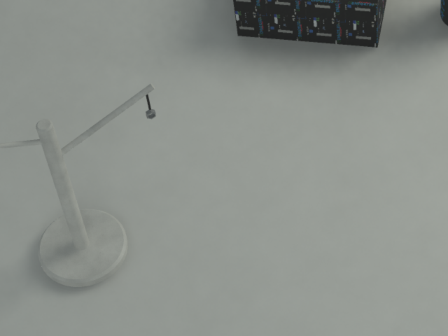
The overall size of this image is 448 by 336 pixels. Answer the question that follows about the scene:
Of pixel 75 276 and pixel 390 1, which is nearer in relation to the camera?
pixel 75 276

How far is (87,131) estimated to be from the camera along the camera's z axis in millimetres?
1410

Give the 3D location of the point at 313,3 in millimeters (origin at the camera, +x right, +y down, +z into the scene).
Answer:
(110, -204, 1669)

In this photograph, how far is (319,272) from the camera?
150.7 centimetres

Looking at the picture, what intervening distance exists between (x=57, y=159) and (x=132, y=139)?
24.9 cm

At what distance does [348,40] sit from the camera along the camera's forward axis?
5.606 feet

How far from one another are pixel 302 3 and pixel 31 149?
1.246 feet

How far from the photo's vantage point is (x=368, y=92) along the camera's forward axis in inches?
65.52

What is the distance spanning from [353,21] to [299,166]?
0.209m

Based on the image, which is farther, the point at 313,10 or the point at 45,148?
the point at 313,10

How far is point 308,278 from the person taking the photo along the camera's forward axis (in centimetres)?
150.3

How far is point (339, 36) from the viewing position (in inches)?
67.17

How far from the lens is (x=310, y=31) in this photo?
1709 mm

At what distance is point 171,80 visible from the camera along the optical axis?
1708 mm

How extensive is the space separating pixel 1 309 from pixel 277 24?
1.654ft

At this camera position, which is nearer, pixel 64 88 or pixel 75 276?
pixel 75 276

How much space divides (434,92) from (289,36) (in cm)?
20.2

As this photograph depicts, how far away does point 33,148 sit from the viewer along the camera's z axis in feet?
5.453

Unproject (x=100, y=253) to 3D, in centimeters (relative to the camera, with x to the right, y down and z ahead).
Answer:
(-14.1, 9.8, 153.6)

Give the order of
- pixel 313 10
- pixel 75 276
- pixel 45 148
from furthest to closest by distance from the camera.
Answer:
pixel 313 10 → pixel 75 276 → pixel 45 148

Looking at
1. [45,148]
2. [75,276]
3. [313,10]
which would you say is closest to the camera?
[45,148]

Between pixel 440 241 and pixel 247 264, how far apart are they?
219 mm

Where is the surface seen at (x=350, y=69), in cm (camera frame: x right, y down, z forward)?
(15.8, -12.3, 169.0)
